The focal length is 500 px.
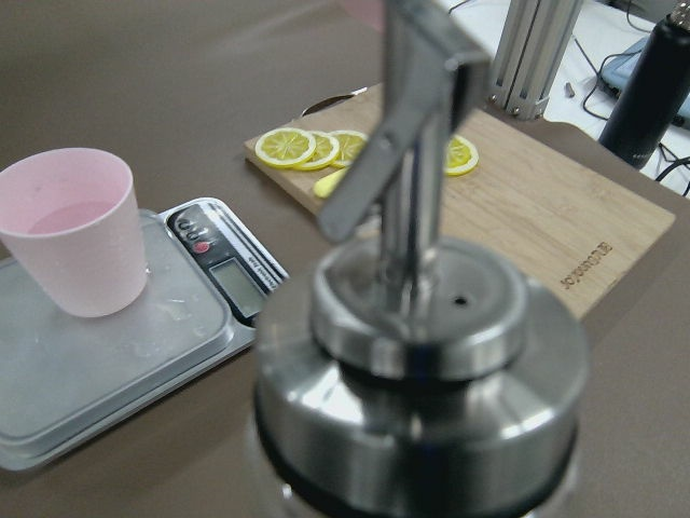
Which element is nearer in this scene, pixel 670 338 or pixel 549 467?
pixel 549 467

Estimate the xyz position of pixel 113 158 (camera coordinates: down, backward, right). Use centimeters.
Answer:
(-5.8, -29.1, -13.6)

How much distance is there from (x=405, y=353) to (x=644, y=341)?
331 mm

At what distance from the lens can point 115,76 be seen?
0.59m

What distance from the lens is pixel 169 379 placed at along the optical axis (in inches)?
12.11

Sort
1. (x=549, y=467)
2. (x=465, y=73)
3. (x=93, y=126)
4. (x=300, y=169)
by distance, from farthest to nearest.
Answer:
(x=93, y=126) > (x=300, y=169) > (x=549, y=467) > (x=465, y=73)

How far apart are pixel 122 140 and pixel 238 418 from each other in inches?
12.94

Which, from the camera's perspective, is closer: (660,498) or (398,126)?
(398,126)

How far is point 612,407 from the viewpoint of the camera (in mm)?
335

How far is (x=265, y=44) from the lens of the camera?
658 mm

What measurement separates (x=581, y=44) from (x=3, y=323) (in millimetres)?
1025

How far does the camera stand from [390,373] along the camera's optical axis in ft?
0.40

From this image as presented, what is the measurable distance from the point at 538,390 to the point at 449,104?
0.07 metres

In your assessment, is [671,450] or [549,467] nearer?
[549,467]

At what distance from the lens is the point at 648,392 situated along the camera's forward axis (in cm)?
34.4

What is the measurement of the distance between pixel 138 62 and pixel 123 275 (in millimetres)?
419

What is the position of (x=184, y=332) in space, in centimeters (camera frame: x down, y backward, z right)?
(4.7, -31.4, -10.1)

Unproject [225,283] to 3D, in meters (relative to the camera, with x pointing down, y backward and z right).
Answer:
(0.019, -0.361, -0.087)

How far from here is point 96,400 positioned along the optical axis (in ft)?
0.92

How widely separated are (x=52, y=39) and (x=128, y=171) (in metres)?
0.50

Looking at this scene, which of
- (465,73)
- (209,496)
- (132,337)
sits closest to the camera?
(465,73)

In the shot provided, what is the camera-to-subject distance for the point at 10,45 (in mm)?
622

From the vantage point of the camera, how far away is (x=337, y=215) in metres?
0.13
